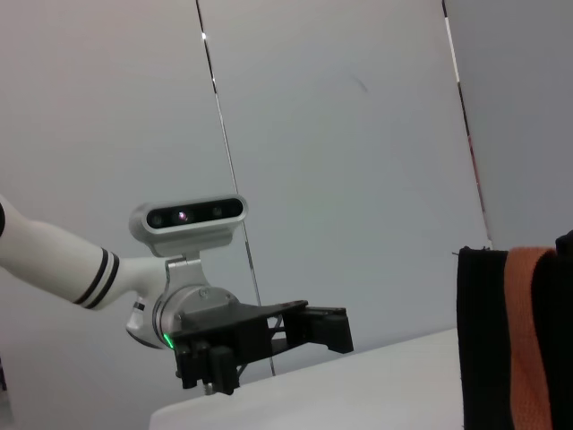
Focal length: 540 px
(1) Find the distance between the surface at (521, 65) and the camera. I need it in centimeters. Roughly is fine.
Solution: 76 cm.
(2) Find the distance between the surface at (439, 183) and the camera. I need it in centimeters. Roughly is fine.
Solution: 90 cm.
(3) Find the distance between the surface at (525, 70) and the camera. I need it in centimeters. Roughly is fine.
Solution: 75 cm.
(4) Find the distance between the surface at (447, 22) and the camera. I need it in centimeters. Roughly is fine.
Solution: 90 cm.
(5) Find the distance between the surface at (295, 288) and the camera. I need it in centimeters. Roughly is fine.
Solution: 86 cm.
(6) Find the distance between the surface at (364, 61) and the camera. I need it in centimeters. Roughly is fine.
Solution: 88 cm.
